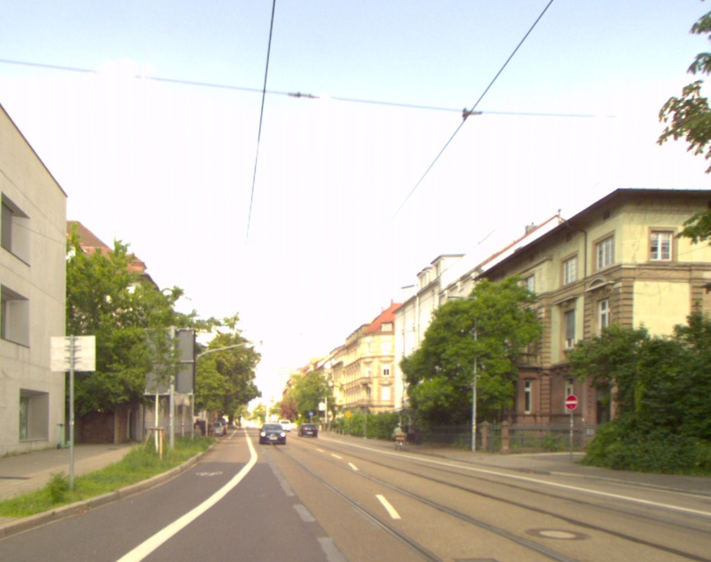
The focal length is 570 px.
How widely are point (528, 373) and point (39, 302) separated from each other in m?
28.4

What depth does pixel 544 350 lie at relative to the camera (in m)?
37.5

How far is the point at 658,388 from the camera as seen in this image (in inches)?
782

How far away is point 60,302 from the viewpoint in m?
25.1

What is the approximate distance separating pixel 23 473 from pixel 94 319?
722 inches

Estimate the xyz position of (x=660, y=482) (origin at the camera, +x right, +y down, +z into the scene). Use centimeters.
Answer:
(901, 607, 1750)

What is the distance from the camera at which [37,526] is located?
7.73 meters

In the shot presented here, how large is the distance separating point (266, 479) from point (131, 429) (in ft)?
66.2

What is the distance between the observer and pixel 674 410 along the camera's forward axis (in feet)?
64.0

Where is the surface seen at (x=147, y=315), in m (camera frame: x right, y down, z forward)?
(-11.79, 1.81, 31.08)

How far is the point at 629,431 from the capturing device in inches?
830

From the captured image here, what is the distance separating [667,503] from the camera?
12644 millimetres

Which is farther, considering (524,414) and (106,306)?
(524,414)

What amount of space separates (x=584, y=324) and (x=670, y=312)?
4.27 meters

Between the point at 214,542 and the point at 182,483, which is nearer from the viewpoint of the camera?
the point at 214,542

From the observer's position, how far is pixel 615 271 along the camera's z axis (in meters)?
32.3

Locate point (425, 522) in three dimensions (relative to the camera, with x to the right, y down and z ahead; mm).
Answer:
(1117, 3819, 8675)

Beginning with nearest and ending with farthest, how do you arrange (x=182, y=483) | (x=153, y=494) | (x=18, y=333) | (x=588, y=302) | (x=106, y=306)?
(x=153, y=494) < (x=182, y=483) < (x=18, y=333) < (x=106, y=306) < (x=588, y=302)

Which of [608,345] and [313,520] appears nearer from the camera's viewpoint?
[313,520]

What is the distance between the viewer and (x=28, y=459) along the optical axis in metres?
18.4

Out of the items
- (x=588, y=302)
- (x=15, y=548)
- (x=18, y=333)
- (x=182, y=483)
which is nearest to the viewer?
(x=15, y=548)

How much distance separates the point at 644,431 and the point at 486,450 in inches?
449

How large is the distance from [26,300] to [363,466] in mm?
14676
